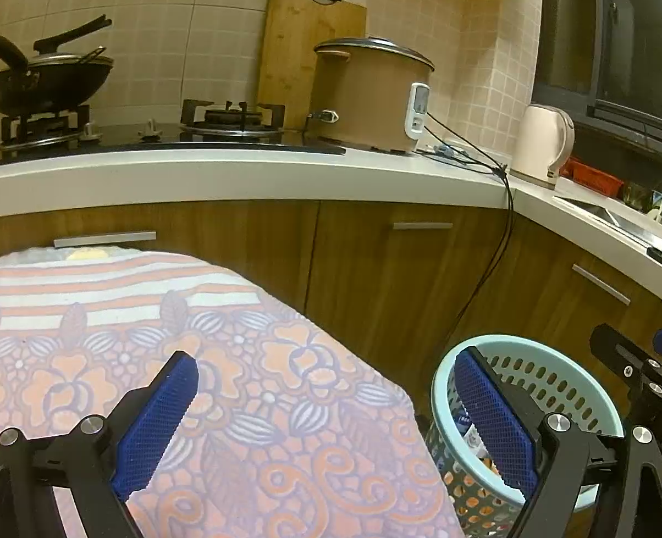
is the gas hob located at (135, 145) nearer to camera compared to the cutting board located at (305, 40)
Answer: Yes
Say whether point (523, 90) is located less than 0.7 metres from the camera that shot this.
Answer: No
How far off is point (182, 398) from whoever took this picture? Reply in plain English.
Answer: The camera is separated from point (182, 398) by 0.102 metres.
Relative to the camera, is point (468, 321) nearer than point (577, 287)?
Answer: No
